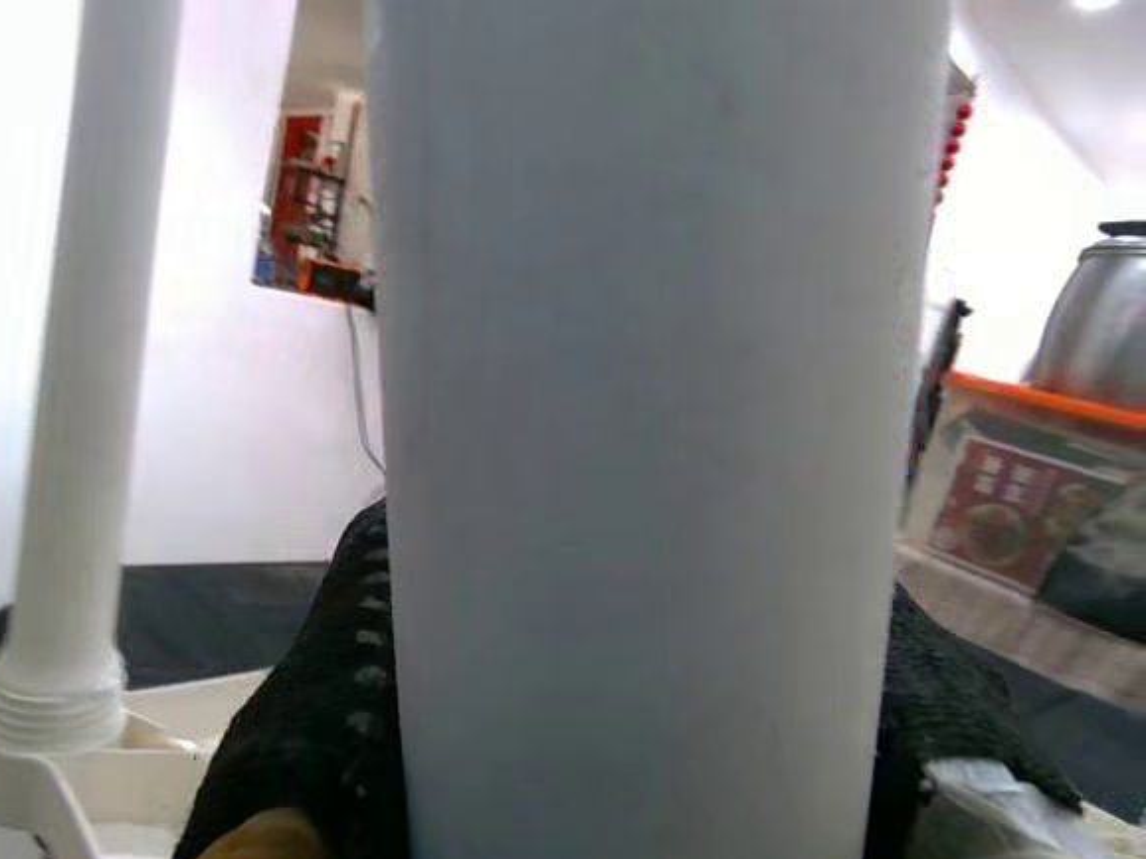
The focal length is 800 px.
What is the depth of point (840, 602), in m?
0.054
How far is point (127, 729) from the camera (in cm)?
38.5
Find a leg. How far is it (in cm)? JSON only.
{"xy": [650, 454], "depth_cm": 5.1}
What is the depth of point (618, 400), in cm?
5.1
